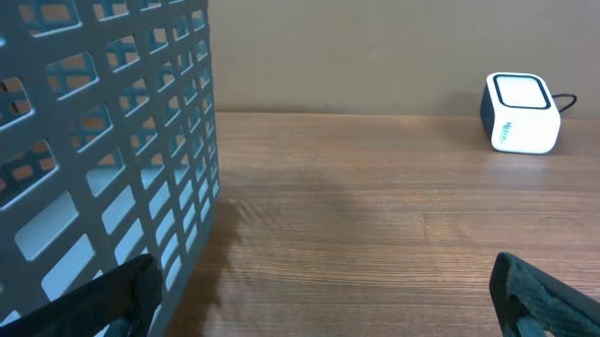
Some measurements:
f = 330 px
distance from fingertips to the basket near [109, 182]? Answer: 11.9 centimetres.
